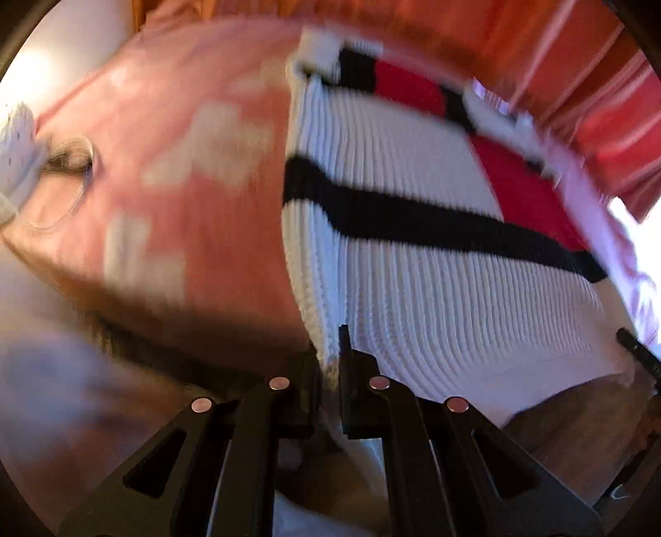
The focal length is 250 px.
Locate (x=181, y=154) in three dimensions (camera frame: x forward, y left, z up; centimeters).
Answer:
(18.5, 13.8, 10.5)

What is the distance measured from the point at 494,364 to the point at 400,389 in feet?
0.41

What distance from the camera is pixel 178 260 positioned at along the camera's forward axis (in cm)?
15.8

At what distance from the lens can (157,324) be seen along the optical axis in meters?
0.14

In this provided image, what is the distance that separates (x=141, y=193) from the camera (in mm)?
164

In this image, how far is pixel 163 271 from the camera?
0.15 meters

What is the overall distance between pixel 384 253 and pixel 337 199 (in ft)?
0.15

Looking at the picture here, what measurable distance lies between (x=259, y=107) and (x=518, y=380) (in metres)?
0.36

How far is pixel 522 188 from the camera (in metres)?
0.24

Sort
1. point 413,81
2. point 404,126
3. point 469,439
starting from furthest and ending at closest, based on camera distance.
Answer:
point 413,81 → point 404,126 → point 469,439

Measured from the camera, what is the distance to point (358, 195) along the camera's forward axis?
169 mm

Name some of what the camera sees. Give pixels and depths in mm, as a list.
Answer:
- pink patterned cover [186,174]: 180 mm
- red striped cloth [526,189]: 241 mm
- small ribbed knit sweater [433,297]: 154 mm

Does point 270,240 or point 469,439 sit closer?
point 469,439

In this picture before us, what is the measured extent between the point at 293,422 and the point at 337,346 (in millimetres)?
40

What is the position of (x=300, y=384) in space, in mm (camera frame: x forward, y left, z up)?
(75, 10, -37)

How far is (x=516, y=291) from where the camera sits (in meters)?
0.18

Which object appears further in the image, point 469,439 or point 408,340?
point 408,340

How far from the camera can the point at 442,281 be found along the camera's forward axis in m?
0.16
